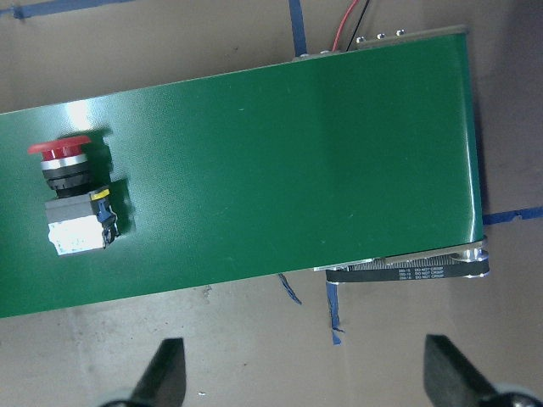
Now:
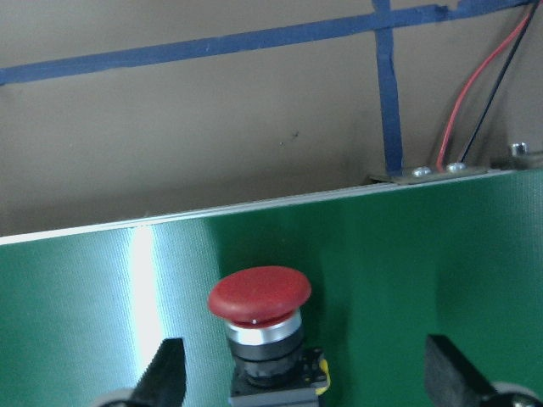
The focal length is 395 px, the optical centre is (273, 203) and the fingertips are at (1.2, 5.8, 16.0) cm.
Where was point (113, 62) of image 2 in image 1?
out of view
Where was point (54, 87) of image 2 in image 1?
[67, 18]
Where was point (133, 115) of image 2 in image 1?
[124, 36]
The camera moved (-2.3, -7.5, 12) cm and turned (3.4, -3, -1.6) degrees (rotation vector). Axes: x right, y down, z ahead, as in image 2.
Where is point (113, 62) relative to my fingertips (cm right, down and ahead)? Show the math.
Same point in image 1: out of view, so can't triangulate
Depth ~ 23.3 cm
Right of the camera = (x - centre x) * depth / focal length = (113 - 273) * 23.3 / 395 = -9.4 cm
Down from the camera = (y - centre y) * depth / focal length = (62 - 203) * 23.3 / 395 = -8.3 cm
From the fingertips = (right, down, depth) - fingertips = (-9.4, -8.3, 23.3) - (1.2, 5.8, 16.0) = (-10.6, -14.1, 7.3) cm
Between the fingers? no
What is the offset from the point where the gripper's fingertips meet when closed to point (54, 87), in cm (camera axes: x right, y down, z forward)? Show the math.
Same point in image 1: (67, 18)
Lens distortion: small
With the camera's turn undone = (67, 18) rotated by (-3.4, 3, 1.6) degrees = (102, 45)
Shift in x = 102 - 54 = 48 px
Pixels from centre = 102 - 273 = -171 px
Depth = (focal length * move right - pixels from centre * move ahead) / shift = (395 * (-2.3) - (-171) * 12) / 48 = (-908.5 - (-2052)) / 48 = 1143.5 / 48 = 23.8 cm
Right of the camera = (x - centre x) * depth / focal length = (54 - 273) * 23.8 / 395 = -13.2 cm
Down from the camera = (y - centre y) * depth / focal length = (87 - 203) * 23.8 / 395 = -7.0 cm
From the fingertips = (right, down, depth) - fingertips = (-13.2, -7.0, 23.8) - (1.2, 5.8, 16.0) = (-14.4, -12.8, 7.8) cm
Between the fingers? no
